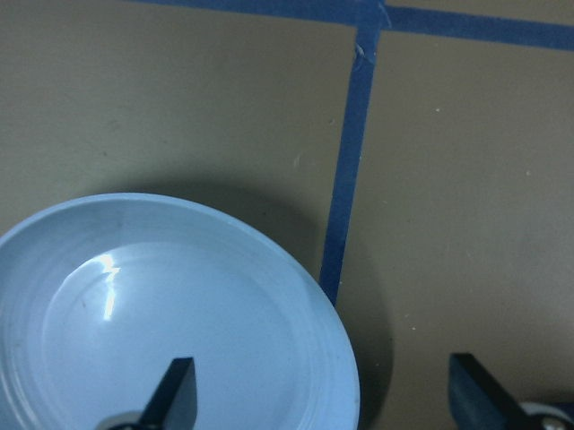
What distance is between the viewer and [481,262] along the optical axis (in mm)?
196

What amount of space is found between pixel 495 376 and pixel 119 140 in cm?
21.7

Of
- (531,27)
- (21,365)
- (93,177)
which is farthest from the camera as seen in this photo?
(21,365)

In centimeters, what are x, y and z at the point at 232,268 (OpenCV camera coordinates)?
(-2.7, 2.5, 19.9)

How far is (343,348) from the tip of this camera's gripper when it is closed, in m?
0.03

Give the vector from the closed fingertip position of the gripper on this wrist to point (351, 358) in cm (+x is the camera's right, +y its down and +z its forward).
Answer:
(1.6, 0.6, 2.4)

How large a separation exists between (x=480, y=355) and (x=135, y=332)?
0.17 metres

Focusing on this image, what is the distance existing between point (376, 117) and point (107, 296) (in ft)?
0.52

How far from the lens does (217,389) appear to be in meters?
0.22

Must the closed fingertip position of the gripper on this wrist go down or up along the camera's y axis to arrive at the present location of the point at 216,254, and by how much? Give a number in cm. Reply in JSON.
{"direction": "up", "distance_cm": 3.9}

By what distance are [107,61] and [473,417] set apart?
0.653 ft

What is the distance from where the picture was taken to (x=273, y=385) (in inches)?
8.50

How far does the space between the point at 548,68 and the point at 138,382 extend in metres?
0.25

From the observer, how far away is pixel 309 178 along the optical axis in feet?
0.63

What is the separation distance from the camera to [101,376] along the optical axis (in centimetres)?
22.4

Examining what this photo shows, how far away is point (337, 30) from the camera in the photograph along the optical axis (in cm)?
17.6

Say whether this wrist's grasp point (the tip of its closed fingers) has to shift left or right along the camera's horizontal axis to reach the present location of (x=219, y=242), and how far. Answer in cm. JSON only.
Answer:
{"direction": "left", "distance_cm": 4.3}

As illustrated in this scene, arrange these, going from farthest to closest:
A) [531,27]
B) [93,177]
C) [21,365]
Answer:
1. [21,365]
2. [93,177]
3. [531,27]

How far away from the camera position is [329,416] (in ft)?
0.67

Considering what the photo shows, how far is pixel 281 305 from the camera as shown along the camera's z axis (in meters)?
0.20

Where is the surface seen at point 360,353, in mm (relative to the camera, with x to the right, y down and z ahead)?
(36, 70, 212)

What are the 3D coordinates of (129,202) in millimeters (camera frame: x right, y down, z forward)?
(-70, -6, 183)

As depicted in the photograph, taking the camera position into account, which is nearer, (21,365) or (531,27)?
(531,27)

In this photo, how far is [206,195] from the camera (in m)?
0.20

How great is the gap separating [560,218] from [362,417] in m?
0.14

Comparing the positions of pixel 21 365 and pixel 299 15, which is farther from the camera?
pixel 21 365
